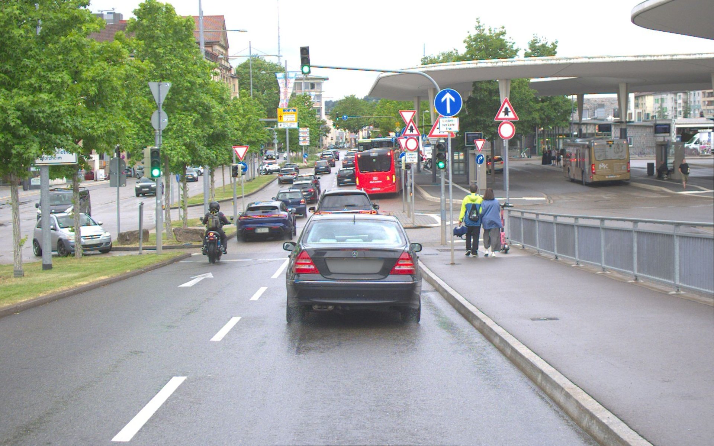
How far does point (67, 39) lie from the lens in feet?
84.5

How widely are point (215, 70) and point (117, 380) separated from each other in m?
35.1

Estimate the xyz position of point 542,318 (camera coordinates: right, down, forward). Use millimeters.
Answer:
(2239, 1183, 15196)

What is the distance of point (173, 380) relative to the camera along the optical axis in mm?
11113

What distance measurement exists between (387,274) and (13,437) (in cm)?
691

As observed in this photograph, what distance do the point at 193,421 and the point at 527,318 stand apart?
7298mm

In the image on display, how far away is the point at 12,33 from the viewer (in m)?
25.0

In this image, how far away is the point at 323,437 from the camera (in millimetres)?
8373

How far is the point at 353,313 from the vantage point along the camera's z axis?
15294 mm

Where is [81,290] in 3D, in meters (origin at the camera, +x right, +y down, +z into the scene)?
(-4.57, 1.20, 21.31)

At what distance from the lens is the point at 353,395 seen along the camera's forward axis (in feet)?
33.5

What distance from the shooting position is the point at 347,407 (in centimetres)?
962

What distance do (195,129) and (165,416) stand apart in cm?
3545

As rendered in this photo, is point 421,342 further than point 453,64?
No

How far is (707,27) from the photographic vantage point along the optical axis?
4258 cm

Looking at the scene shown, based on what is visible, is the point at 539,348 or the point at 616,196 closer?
the point at 539,348

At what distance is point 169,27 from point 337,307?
1180 inches

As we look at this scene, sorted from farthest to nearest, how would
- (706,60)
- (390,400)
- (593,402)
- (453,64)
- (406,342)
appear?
(453,64) > (706,60) > (406,342) > (390,400) > (593,402)

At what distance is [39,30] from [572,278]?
39.9 feet

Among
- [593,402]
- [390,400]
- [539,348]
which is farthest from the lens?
[539,348]

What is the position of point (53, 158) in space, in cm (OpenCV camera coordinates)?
(-705, -140, 2987)

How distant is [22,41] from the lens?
82.0 ft

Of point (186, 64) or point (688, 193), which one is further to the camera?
point (688, 193)
